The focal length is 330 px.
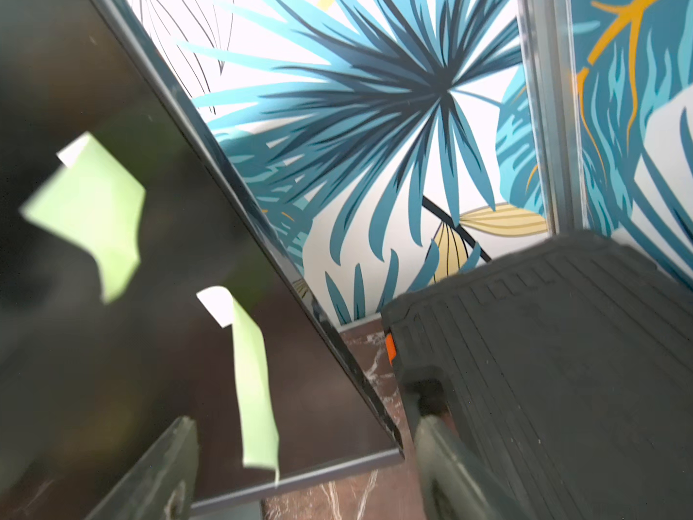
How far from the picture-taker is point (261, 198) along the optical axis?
1.551ft

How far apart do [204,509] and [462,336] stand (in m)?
0.290

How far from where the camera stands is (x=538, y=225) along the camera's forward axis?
0.525m

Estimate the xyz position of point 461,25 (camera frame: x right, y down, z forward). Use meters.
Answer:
(0.128, -0.250, 0.381)

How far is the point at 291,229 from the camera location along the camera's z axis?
0.504 meters

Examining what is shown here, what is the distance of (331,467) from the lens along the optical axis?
22.0 centimetres

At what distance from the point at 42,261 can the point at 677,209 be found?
0.465 metres

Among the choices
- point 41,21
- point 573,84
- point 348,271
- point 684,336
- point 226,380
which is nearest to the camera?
point 41,21

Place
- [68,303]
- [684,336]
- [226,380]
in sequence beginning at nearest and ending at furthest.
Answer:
[68,303], [226,380], [684,336]

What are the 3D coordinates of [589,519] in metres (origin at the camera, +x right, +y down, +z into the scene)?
(0.159, 0.160, 0.248)

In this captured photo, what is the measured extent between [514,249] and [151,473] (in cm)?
56.6

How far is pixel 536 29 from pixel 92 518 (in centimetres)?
48.7

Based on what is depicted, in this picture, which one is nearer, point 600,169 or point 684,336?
point 684,336

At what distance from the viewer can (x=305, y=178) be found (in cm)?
46.3

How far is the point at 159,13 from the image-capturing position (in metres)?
0.346

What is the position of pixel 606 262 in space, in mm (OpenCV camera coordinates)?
(269, 1, 383)

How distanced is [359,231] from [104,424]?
1.305ft

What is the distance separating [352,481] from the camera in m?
0.394

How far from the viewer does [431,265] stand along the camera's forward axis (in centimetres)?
55.5

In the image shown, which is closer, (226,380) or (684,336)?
(226,380)

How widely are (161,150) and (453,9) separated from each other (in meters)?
0.403

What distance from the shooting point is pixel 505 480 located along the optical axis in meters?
0.278
